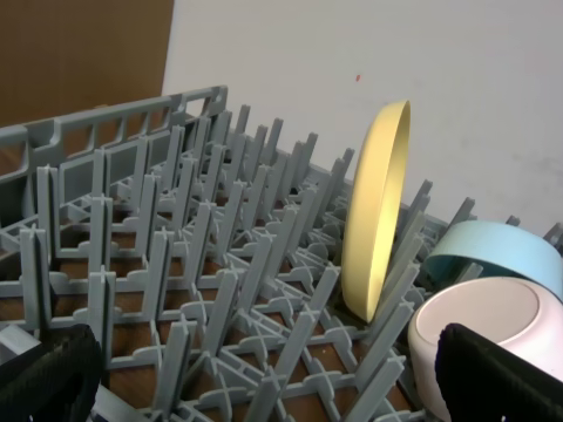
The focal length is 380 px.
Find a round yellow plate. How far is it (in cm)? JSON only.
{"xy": [381, 168], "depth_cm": 24.4}
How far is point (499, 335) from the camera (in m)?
0.234
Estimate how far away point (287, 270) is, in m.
0.382
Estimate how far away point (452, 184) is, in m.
0.552
